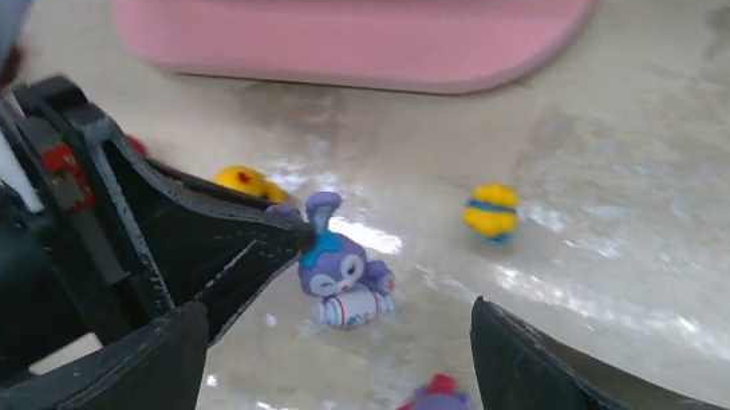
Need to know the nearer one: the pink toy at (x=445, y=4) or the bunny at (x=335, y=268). The bunny
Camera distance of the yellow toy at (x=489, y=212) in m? 0.288 m
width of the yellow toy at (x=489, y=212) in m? 0.027 m
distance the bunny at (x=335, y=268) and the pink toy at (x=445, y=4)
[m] 0.207 m
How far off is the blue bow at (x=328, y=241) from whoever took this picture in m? 0.251 m
